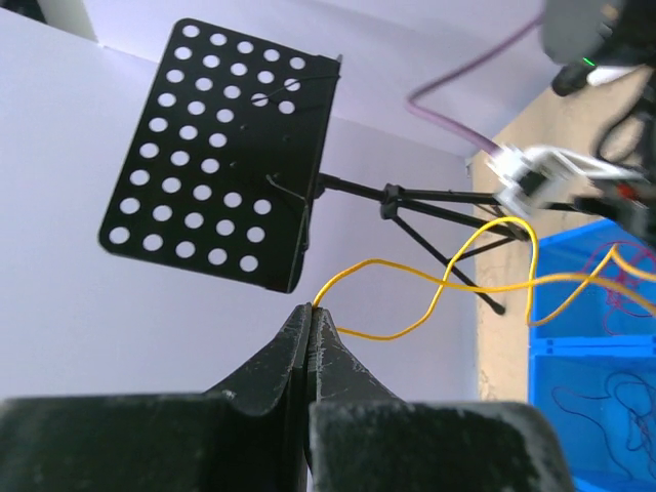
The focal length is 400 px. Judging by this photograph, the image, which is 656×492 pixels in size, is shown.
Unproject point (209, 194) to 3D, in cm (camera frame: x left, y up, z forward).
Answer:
(17.6, 7.7, 56.1)

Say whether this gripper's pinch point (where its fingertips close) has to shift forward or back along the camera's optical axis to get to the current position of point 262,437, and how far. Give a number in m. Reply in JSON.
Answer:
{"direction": "back", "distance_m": 0.103}

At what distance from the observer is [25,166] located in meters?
0.724

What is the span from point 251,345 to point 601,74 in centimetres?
75.4

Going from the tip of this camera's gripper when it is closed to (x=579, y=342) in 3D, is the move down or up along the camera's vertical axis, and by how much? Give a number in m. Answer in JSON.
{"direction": "down", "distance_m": 0.085}

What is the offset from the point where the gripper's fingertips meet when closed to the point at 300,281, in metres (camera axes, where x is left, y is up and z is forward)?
(0.061, -0.041, 0.670)

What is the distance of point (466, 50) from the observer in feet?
2.567

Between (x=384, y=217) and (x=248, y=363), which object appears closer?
(x=248, y=363)

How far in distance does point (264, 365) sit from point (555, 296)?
566 mm

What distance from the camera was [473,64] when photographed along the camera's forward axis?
2.647 ft

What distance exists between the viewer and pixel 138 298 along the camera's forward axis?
71.3cm

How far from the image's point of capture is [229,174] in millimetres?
574

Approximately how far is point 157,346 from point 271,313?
209 millimetres

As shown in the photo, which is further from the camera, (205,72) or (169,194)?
(205,72)

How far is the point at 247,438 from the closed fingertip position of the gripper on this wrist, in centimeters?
10.3

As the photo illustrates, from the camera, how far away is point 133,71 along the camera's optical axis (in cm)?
84.6

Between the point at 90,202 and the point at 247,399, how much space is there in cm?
80.9

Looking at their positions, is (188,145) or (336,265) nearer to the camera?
(188,145)

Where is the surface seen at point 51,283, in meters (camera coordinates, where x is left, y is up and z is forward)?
(0.487, -0.059, 0.680)

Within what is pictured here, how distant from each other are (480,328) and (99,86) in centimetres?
93.4

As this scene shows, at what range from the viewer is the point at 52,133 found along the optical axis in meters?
0.756

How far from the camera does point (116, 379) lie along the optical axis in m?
0.662

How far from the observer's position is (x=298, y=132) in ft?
2.015

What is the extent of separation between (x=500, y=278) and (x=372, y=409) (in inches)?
33.19

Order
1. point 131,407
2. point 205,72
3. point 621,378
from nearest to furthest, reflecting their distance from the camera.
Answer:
point 131,407, point 621,378, point 205,72

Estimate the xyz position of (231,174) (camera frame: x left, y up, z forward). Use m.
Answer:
(0.149, 0.107, 0.575)

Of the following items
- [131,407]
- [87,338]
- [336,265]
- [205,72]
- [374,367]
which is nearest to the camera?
[131,407]
